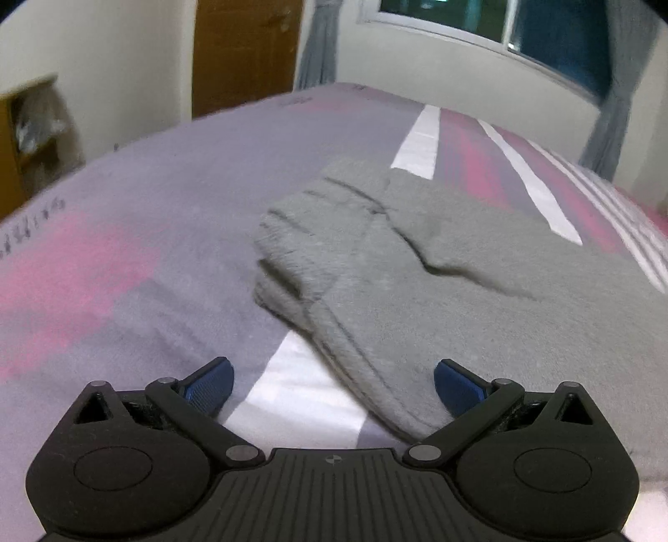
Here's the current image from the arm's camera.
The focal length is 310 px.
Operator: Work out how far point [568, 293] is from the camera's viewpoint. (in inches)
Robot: 7 inches
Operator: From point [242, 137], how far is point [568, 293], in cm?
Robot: 36 centimeters
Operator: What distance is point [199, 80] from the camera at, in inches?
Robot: 66 inches
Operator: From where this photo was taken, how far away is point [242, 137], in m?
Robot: 0.33 meters
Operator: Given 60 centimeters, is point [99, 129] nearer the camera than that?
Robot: No
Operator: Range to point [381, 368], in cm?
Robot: 13 centimeters
